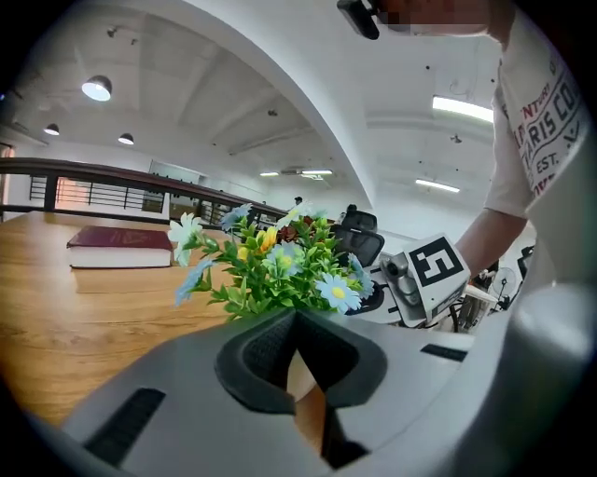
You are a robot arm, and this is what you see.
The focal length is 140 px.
Estimate how far from the lens the surface at x=277, y=133 is. (Unit: meters) No need to be exact.
3.7
Quick one: depth of the surface at x=364, y=238 (meters)? No need to be exact.
1.1
does the plant at x=274, y=270 exceed 0.08 m in distance from the camera
True or false?
true
Does the surface at x=363, y=264 lie beyond 2 m of the camera? True or false?
false
Depth check: is the surface at x=377, y=121 in front of the surface at x=361, y=333 from the camera's point of view? True or false?
false
Could you estimate how far the surface at x=367, y=126 is from the camera (meters)? No need to be exact.
2.4
In this picture, how far from the camera is the surface at x=416, y=191 (meters)? No need to be exact.
4.0
How far off is the surface at x=416, y=191 from the plant at x=274, y=270 (meters)? No need to be exact.
6.0
